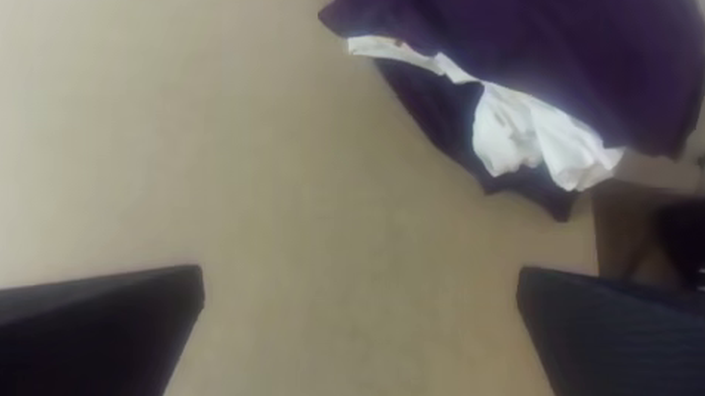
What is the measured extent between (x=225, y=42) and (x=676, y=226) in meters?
1.566

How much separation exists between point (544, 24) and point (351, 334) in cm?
23.5

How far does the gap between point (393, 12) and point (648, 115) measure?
17.5 cm

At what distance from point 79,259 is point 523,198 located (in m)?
0.337

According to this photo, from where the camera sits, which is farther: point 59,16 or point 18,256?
point 59,16

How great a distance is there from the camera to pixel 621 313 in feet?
0.230

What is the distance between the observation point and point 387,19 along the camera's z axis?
30.4cm

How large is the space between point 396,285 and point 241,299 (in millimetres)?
106

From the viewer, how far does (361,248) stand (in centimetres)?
35.3

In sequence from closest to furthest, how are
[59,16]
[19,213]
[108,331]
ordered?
[108,331], [19,213], [59,16]

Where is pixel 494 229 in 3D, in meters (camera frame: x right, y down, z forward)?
(0.108, 0.025, 0.378)

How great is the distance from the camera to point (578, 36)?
11.04 inches

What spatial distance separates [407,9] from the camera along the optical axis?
11.76 inches

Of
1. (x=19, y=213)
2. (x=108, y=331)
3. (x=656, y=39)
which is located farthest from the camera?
(x=19, y=213)

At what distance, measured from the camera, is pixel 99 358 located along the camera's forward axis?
6.9 cm

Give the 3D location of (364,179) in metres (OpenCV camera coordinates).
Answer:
(0.009, -0.013, 0.372)

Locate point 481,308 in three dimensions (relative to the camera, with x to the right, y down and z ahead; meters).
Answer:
(0.092, 0.081, 0.353)

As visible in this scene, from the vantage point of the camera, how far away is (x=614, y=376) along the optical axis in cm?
7.1

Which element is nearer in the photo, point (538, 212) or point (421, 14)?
point (421, 14)

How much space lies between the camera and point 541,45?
0.288 meters

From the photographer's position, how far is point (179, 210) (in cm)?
33.6

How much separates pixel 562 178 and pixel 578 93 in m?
0.078

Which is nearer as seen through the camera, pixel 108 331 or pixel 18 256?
pixel 108 331
